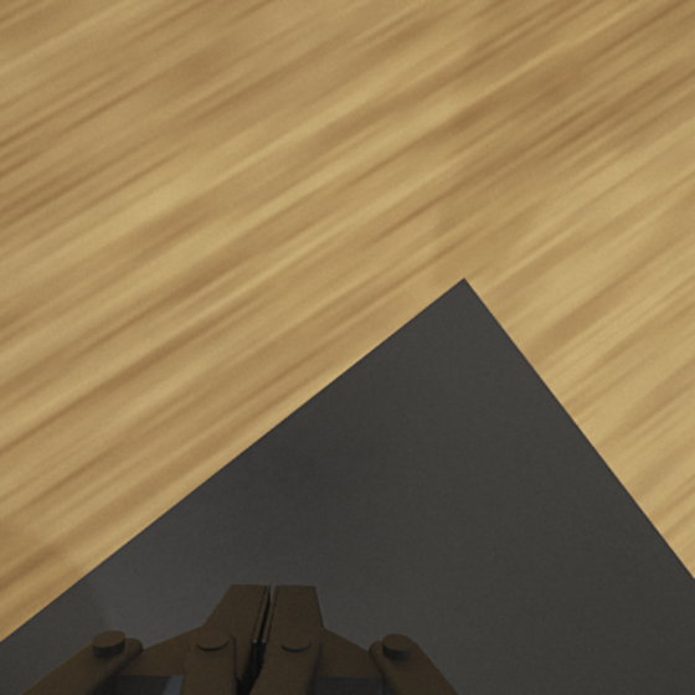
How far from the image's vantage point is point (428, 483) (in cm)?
16.2

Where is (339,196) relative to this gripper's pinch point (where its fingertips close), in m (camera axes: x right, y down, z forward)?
(0.012, -0.102, 0.058)

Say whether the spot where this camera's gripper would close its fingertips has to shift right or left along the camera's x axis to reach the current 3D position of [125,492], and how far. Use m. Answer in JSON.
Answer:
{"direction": "left", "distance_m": 0.048}

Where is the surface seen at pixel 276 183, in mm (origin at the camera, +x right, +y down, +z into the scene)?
(-21, -49, 162)

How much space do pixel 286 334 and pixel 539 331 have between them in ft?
0.26

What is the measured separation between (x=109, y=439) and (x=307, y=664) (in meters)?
0.10

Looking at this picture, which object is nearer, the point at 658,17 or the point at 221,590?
the point at 221,590

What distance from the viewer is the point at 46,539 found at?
150 mm

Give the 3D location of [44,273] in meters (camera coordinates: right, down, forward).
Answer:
(-0.086, -0.021, 0.153)

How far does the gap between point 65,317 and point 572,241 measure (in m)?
0.15

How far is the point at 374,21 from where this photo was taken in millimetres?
168

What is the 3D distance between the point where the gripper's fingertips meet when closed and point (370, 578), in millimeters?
58

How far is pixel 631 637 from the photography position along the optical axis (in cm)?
16.6

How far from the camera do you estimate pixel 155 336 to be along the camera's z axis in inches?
6.13

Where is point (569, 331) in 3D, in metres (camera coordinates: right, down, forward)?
(0.070, -0.005, 0.170)

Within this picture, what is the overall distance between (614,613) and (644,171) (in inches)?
5.51

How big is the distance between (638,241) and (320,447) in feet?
0.40

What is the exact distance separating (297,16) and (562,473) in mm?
162

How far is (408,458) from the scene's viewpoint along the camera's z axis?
0.16 metres

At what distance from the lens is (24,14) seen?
15.7 cm

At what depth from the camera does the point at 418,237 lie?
16.6 cm

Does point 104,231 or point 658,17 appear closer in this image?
point 104,231

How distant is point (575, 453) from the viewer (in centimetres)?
16.7
